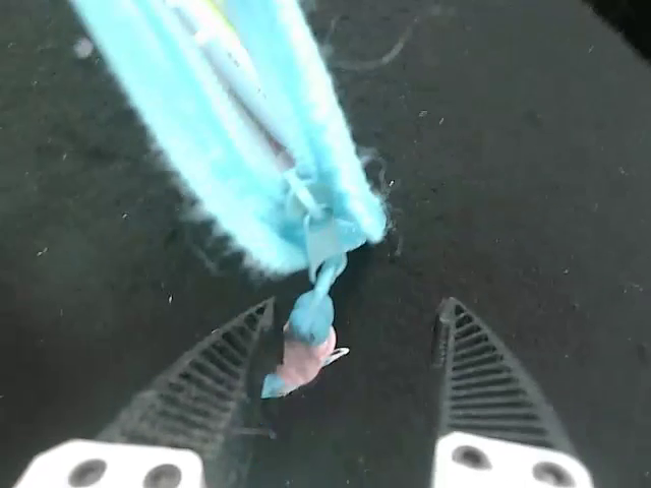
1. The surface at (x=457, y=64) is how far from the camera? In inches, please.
Around 12 inches.
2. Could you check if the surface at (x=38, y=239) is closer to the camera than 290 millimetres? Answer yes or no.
Yes.
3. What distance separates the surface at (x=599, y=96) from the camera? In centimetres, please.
About 34 centimetres.
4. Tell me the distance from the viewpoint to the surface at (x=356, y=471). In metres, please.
0.23 metres or so.
